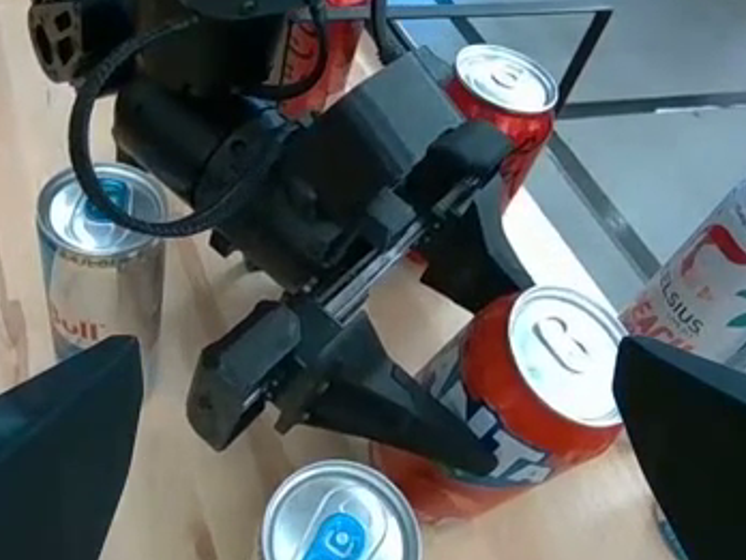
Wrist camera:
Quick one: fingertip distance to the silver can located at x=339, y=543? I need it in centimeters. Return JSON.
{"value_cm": 13.2}
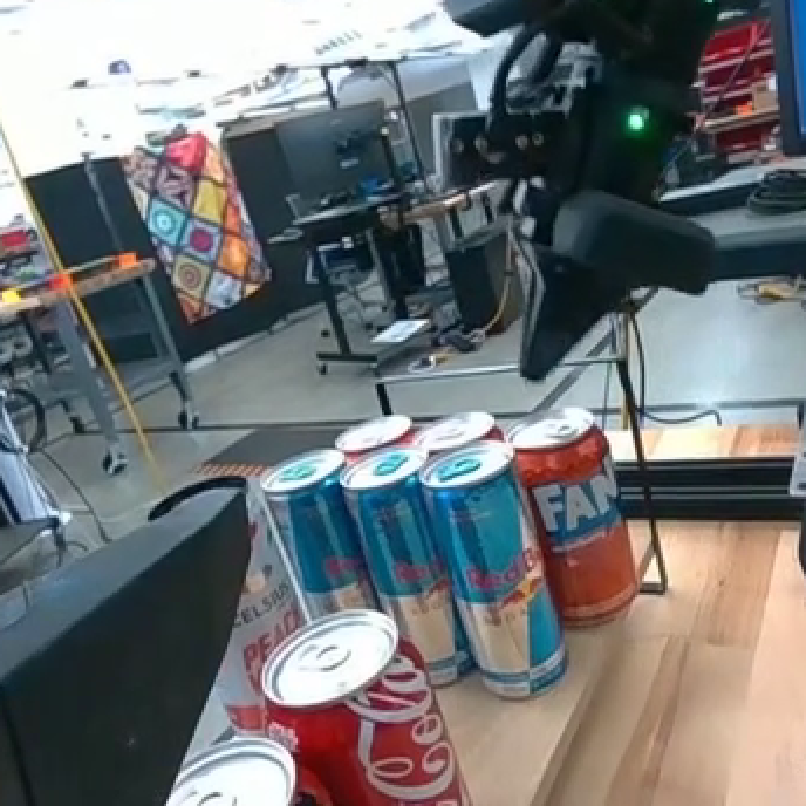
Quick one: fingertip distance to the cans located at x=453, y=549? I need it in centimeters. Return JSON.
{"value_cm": 29.7}
